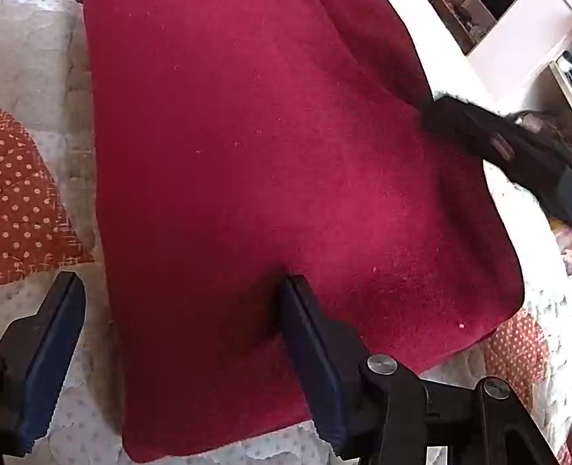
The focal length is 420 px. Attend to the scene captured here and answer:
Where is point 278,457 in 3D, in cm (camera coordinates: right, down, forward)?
(0.2, 7.8, 13.1)

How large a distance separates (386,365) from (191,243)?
6.6 cm

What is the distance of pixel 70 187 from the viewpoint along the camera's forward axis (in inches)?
5.30

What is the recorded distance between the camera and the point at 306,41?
17.5cm

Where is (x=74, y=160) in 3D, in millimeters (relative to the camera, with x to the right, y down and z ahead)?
(-78, -26, 139)

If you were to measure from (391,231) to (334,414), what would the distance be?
0.089 metres

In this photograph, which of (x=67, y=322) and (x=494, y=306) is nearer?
(x=67, y=322)

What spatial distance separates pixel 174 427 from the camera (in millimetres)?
108

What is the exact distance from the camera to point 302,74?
163 millimetres

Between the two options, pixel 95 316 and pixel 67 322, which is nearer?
pixel 67 322

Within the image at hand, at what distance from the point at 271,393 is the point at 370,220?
0.069 meters

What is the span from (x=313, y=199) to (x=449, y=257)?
6.8 cm

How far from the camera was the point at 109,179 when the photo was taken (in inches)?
4.69

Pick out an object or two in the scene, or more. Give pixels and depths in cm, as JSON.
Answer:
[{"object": "dark red garment", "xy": [252, 148], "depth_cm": 13.5}]

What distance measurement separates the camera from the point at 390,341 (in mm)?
140

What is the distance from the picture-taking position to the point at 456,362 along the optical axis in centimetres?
19.9

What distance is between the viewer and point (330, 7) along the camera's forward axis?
20.0 centimetres

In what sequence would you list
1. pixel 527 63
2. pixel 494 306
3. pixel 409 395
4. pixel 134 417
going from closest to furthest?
pixel 409 395 → pixel 134 417 → pixel 494 306 → pixel 527 63
